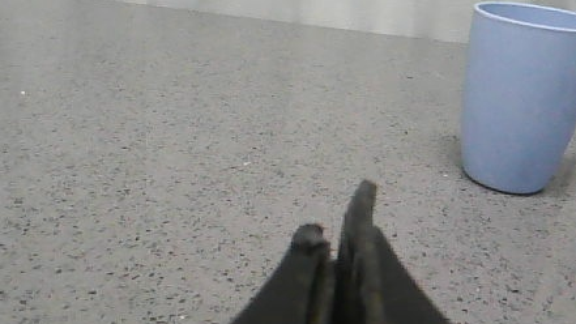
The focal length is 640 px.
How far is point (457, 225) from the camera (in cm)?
34.9
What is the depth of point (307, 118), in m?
0.477
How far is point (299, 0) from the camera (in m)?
0.771
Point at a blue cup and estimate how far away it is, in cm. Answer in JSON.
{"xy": [529, 96], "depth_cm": 36.0}
